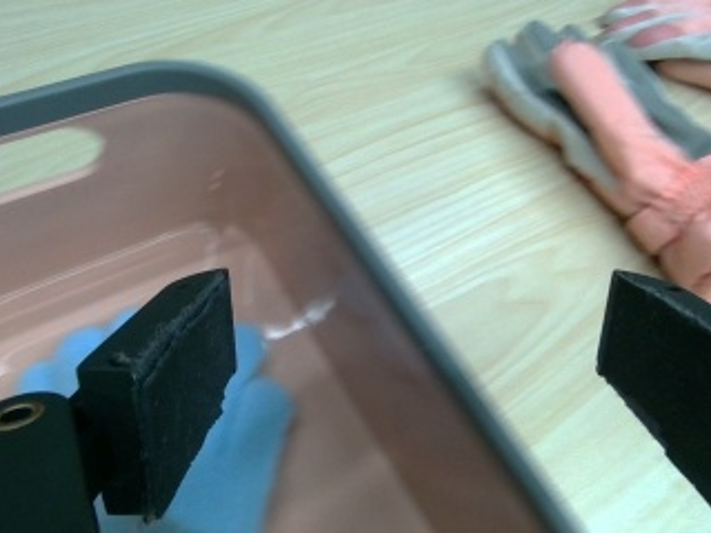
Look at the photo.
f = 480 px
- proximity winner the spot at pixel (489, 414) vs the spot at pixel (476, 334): the spot at pixel (489, 414)
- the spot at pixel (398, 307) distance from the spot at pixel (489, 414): 0.038 m
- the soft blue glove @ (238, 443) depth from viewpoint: 0.194 m
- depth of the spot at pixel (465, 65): 0.335 m
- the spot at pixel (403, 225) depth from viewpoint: 0.261 m
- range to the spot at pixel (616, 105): 0.258 m
